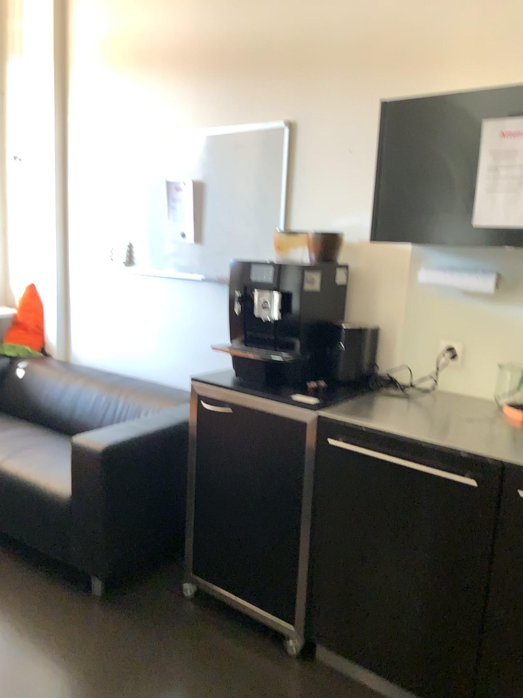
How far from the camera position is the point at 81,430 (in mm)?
3062

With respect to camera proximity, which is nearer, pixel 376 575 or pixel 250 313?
pixel 376 575

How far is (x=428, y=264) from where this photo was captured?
82.6 inches

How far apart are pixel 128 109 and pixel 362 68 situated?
1.40 m

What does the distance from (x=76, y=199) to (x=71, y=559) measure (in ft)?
6.91

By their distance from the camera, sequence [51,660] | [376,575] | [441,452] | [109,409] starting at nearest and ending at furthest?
[441,452] → [376,575] → [51,660] → [109,409]

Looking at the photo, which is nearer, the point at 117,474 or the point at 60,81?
the point at 117,474

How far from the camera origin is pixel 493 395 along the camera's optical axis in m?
2.09

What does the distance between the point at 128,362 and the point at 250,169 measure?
1.34 metres

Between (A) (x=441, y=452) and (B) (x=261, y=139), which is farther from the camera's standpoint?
(B) (x=261, y=139)

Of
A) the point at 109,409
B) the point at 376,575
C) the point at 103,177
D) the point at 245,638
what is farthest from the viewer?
the point at 103,177

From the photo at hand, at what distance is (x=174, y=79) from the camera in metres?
2.87

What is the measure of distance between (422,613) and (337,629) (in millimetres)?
346

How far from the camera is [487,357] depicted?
6.84 ft

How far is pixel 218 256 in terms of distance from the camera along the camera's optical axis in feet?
9.19

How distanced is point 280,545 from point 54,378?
1886mm

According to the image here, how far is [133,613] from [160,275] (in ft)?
5.37

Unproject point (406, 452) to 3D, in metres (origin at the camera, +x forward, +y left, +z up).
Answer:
(1.66, -0.41, -0.30)

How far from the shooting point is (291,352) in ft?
6.95

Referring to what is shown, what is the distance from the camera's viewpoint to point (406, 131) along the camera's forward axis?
182 cm

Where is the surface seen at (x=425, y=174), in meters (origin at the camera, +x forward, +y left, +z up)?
(1.80, -0.50, 0.53)

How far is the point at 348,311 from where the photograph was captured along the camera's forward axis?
239 cm

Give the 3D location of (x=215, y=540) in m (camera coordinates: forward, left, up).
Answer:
(2.22, 0.18, -0.74)
